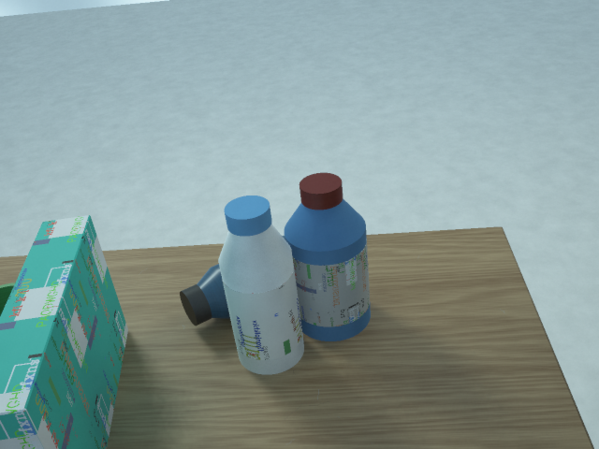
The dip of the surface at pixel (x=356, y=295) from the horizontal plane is 90°.
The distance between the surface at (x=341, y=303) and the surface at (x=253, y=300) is 2.9 in.
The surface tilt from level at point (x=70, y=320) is 90°.
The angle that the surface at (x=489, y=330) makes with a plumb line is 90°.
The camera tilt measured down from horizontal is 33°.
